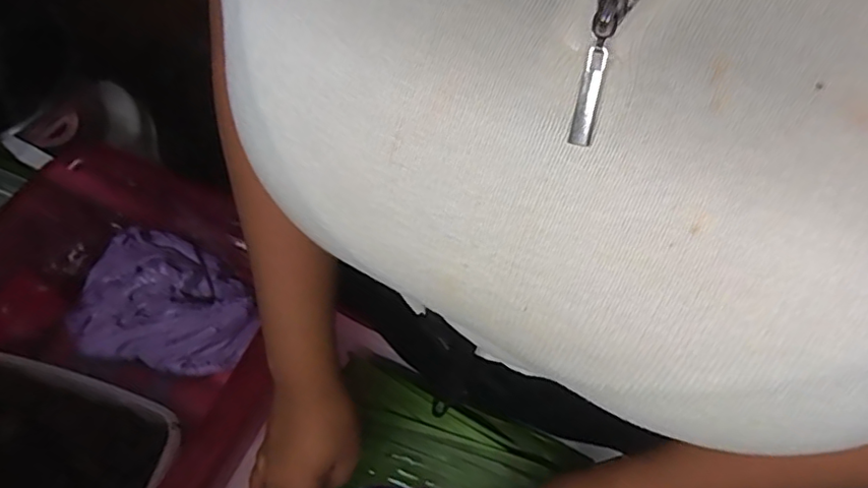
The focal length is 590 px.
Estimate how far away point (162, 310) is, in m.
0.558
